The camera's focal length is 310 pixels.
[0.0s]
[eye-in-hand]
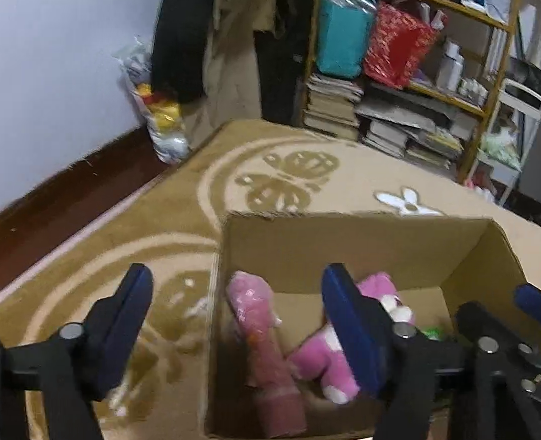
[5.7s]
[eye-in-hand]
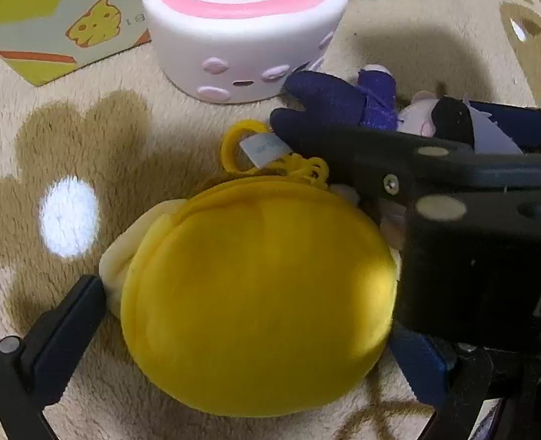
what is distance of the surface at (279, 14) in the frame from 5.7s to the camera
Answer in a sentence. The distance from the camera to the surface at (279, 14) in the frame from 5.7s is 81 mm.
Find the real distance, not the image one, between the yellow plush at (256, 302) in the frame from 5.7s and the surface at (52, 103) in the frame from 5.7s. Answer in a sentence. The real-world distance between the yellow plush at (256, 302) in the frame from 5.7s and the surface at (52, 103) in the frame from 5.7s is approximately 139 mm.
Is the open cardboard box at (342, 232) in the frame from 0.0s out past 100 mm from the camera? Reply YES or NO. YES
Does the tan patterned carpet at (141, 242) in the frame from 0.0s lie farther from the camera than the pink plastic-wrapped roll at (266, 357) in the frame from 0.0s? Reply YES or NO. YES
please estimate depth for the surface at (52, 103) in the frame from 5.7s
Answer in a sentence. The depth of the surface at (52, 103) in the frame from 5.7s is 119 mm.
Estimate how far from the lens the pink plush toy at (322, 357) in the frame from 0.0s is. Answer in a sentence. The estimated depth of the pink plush toy at (322, 357) in the frame from 0.0s from the camera is 218 mm.
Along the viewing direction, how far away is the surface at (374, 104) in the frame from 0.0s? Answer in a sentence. Looking through the camera, the surface at (374, 104) in the frame from 0.0s is about 1043 mm away.
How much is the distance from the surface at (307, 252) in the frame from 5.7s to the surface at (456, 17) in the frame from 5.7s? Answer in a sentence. The Euclidean distance from the surface at (307, 252) in the frame from 5.7s to the surface at (456, 17) in the frame from 5.7s measures 203 mm.
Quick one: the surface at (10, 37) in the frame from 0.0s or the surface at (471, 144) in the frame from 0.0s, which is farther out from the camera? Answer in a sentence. Of the surface at (471, 144) in the frame from 0.0s and the surface at (10, 37) in the frame from 0.0s, the more remote from the camera is the surface at (471, 144) in the frame from 0.0s.
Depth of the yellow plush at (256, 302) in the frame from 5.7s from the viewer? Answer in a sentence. The distance between the lens and the yellow plush at (256, 302) in the frame from 5.7s is 73 mm.
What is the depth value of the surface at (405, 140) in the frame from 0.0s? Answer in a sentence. Seen from the camera, the surface at (405, 140) in the frame from 0.0s lies at a depth of 1054 mm.
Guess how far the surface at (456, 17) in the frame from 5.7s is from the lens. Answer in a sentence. Judging by eye, the surface at (456, 17) in the frame from 5.7s is 151 mm from the camera.
